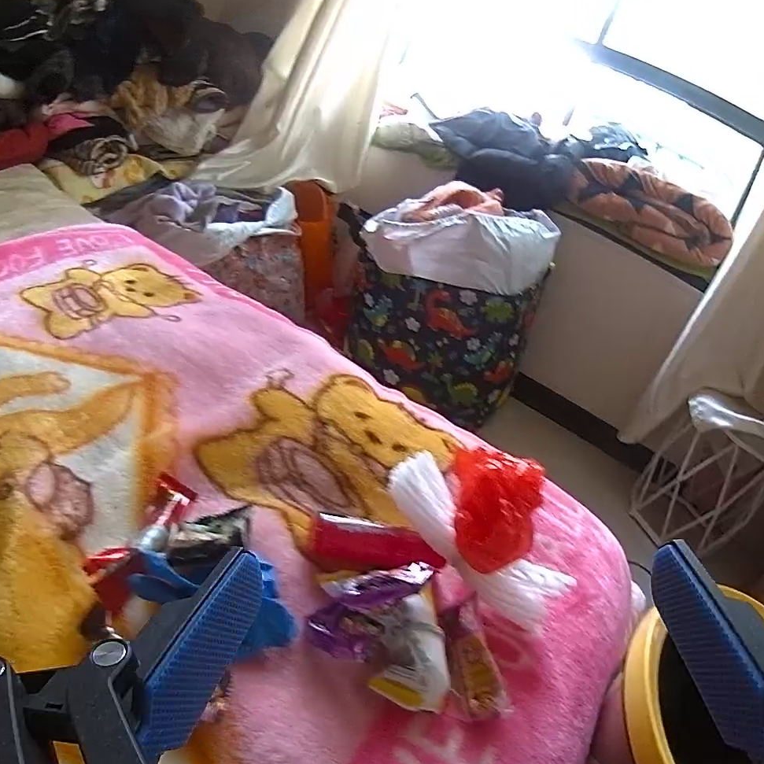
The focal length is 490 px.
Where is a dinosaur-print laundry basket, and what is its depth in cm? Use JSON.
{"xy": [440, 341], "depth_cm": 123.5}
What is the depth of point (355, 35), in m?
1.26
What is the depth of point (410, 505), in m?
0.30
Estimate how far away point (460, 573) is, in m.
0.30
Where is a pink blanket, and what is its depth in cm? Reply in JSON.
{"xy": [59, 381], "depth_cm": 31.6}
